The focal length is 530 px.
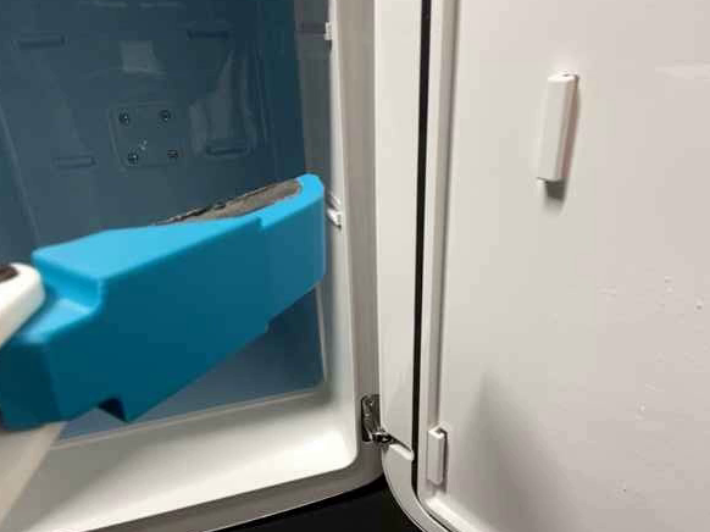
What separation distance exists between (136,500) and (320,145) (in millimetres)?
237

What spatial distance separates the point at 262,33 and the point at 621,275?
317 mm

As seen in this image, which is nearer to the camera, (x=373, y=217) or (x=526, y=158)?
(x=526, y=158)

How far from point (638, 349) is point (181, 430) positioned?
29.5 centimetres

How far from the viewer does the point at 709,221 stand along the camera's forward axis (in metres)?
0.16

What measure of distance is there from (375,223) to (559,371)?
110mm

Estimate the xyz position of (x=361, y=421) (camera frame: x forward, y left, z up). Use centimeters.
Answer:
(32.5, -0.4, -9.6)

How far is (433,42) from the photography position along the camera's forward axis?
207mm

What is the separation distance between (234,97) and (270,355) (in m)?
0.21

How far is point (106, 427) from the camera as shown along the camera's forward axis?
1.209 ft

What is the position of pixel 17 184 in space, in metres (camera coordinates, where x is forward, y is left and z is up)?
(0.391, 0.250, 0.060)

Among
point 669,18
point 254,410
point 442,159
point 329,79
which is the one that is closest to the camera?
point 669,18

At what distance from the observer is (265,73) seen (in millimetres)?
410

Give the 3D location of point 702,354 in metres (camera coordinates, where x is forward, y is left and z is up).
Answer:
(0.172, -0.109, -0.028)

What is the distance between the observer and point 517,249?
0.21m

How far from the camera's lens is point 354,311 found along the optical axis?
0.29 metres

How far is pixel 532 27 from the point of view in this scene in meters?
0.18

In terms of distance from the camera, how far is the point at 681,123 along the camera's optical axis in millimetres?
158

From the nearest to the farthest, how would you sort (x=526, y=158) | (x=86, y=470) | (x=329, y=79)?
1. (x=526, y=158)
2. (x=329, y=79)
3. (x=86, y=470)

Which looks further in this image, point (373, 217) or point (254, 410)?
point (254, 410)

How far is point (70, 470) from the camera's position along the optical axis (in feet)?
1.11

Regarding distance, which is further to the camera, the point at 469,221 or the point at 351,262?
the point at 351,262

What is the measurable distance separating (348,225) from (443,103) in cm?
8.1
